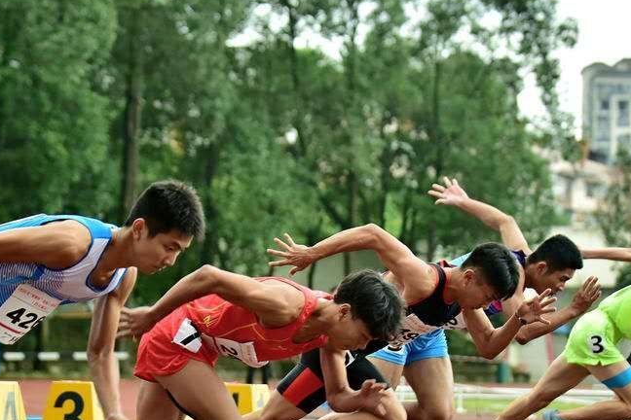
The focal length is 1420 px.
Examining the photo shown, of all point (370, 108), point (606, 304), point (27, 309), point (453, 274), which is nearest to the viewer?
point (27, 309)

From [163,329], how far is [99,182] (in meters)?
27.8

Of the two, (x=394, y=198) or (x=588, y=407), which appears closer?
(x=588, y=407)

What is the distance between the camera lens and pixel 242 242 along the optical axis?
39.4 metres

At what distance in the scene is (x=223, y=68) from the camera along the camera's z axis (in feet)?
125

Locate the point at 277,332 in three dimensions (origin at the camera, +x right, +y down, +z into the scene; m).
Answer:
(-0.20, 0.66, 7.54)

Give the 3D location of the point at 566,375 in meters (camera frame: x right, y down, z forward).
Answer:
(2.12, 1.40, 12.01)

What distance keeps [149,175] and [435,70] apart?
35.4 feet

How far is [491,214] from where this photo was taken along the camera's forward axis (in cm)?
1052

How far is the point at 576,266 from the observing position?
31.1 ft

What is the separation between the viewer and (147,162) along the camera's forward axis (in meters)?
40.1

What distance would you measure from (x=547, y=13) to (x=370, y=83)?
7391 millimetres

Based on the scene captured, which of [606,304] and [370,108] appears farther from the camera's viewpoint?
[370,108]

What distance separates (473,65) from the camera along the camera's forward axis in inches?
1805

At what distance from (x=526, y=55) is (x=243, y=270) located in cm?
1243

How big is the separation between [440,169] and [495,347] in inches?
1427

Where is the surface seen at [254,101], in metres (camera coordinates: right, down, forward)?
(-1.77, -3.15, 41.19)

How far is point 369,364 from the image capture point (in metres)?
9.50

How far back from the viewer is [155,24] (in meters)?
36.3

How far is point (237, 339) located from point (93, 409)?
142 inches

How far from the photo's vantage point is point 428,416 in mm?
10172

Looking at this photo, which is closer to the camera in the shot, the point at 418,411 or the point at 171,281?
the point at 418,411

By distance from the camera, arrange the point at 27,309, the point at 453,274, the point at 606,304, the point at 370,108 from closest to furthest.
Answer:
the point at 27,309 < the point at 453,274 < the point at 606,304 < the point at 370,108
